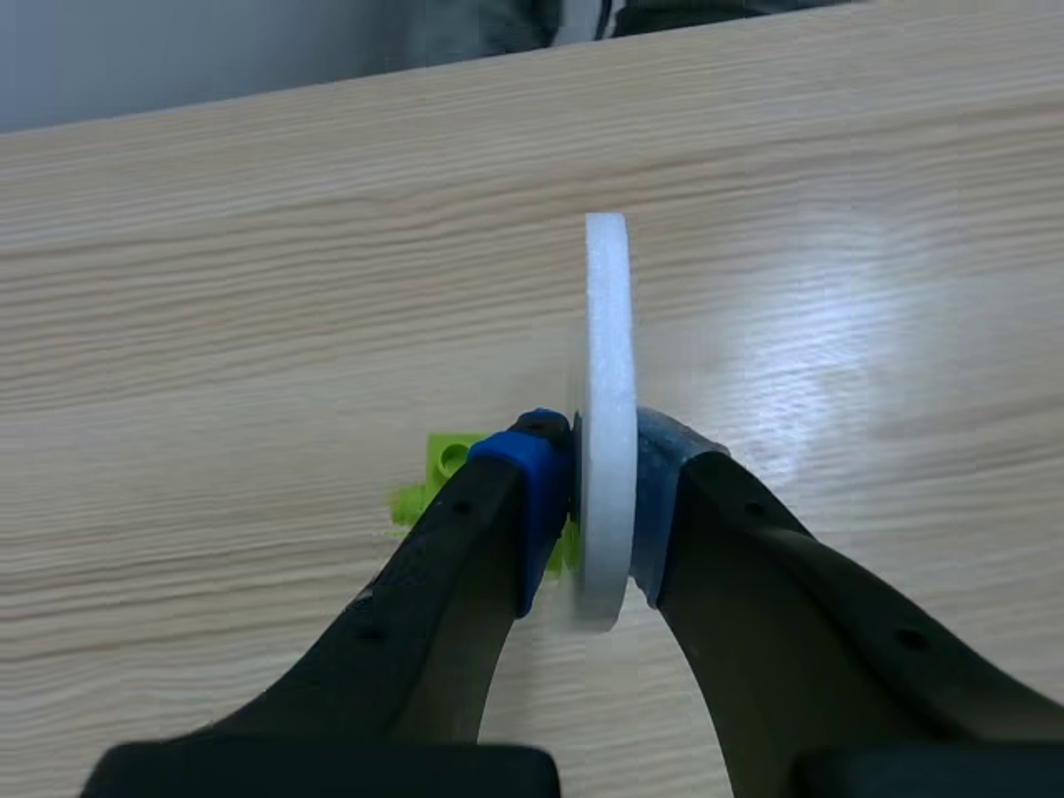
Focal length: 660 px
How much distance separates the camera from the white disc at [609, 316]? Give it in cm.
about 12.1 cm

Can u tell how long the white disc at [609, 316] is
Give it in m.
about 0.082 m

